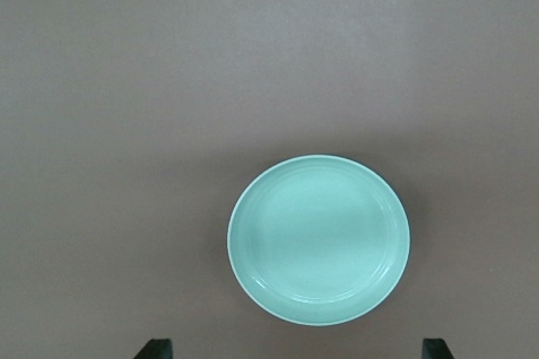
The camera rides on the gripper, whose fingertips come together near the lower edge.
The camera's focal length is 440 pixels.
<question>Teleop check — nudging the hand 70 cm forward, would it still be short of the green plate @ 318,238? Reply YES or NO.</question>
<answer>NO</answer>
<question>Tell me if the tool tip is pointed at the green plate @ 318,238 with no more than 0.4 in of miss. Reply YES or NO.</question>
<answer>NO</answer>
